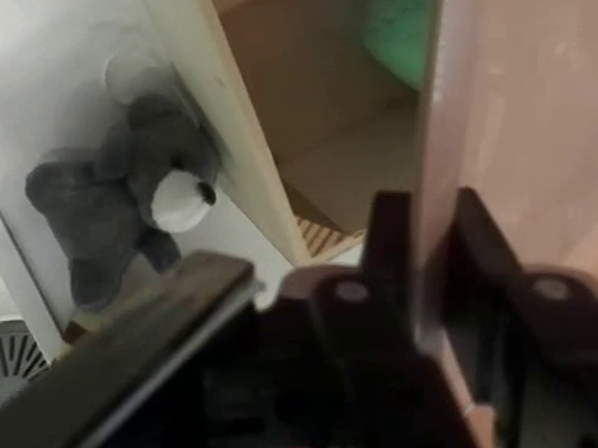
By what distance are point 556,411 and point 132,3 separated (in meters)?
0.214

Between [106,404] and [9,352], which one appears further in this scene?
[9,352]

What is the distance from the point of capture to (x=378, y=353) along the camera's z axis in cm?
11.5

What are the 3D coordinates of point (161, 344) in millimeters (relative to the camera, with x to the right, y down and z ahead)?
(-16, 14, 110)

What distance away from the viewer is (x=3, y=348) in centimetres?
120.1

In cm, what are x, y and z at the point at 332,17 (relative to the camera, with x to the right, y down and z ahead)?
(1.1, -7.2, 31.8)

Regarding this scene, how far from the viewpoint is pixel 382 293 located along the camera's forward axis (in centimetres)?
13.4

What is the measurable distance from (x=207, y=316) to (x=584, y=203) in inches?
4.89

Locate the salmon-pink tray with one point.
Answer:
(579, 18)

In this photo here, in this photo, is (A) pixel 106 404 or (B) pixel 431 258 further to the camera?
(B) pixel 431 258

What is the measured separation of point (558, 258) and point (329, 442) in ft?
0.346

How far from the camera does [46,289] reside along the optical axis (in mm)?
318

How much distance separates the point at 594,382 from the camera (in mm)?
106

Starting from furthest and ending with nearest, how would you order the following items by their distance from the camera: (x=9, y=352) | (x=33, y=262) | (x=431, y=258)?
(x=9, y=352), (x=33, y=262), (x=431, y=258)

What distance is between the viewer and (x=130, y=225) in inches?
11.34

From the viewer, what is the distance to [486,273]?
0.142 m

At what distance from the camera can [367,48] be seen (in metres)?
0.319

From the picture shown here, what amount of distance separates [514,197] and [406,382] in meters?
0.103
